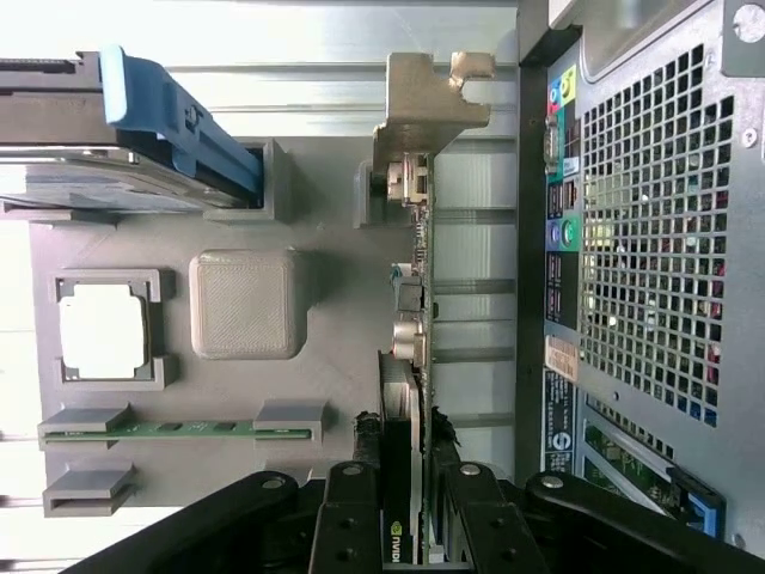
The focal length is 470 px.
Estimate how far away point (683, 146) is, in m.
0.147
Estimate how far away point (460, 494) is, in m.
0.096
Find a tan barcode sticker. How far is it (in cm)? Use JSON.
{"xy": [562, 355], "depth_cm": 23.5}
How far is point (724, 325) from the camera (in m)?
0.128
